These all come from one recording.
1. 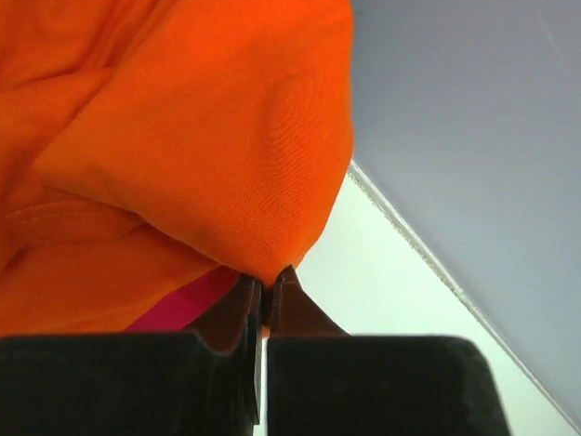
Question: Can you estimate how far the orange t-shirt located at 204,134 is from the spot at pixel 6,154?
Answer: 7.9 centimetres

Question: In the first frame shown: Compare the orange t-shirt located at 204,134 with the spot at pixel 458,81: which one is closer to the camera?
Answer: the orange t-shirt located at 204,134

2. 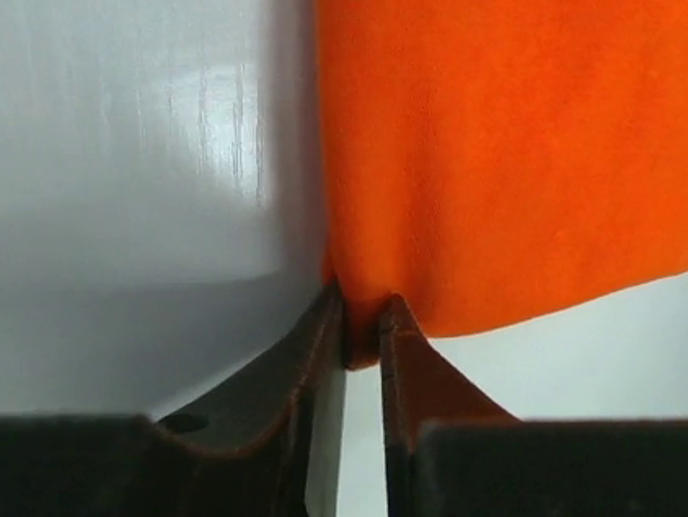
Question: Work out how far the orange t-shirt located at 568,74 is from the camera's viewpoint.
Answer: 15.7 centimetres

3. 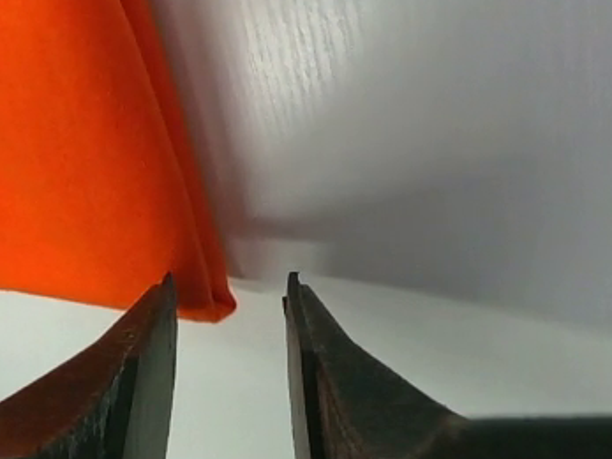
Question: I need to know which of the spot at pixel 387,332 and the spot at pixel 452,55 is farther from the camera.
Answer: the spot at pixel 387,332

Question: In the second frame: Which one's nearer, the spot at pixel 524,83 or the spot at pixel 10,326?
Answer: the spot at pixel 10,326

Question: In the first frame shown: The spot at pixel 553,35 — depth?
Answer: 23.4 centimetres

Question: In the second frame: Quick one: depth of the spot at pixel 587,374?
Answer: 23.7 centimetres

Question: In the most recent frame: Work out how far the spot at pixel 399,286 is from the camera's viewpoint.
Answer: 15.3 centimetres

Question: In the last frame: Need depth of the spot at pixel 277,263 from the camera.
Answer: 16.4 centimetres

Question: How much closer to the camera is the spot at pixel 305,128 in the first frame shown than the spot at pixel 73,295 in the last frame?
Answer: 3.4 centimetres

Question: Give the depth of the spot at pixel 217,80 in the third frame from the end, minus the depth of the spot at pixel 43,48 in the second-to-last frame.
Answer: 5.1 centimetres

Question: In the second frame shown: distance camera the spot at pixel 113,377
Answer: 13.7 centimetres

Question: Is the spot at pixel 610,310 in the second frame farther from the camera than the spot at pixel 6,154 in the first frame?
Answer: yep

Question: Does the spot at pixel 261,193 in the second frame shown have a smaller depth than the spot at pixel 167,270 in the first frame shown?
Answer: yep

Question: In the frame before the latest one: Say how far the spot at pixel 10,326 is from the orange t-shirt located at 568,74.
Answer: 13.6 centimetres

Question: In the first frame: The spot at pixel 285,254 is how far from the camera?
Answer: 13.4 centimetres

